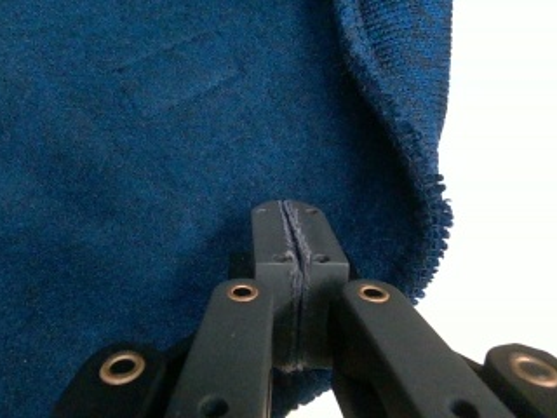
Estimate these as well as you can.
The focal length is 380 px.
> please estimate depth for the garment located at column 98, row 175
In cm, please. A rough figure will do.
The depth is 9cm.
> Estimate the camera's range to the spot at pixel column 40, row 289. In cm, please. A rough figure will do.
Approximately 9cm.
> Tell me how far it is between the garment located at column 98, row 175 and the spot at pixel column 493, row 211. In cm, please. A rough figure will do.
Roughly 14cm in a straight line.
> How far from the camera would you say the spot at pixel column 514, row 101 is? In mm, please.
That's 159mm.
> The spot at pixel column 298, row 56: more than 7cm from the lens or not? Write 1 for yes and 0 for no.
1
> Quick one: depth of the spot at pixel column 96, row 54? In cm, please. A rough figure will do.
9cm.
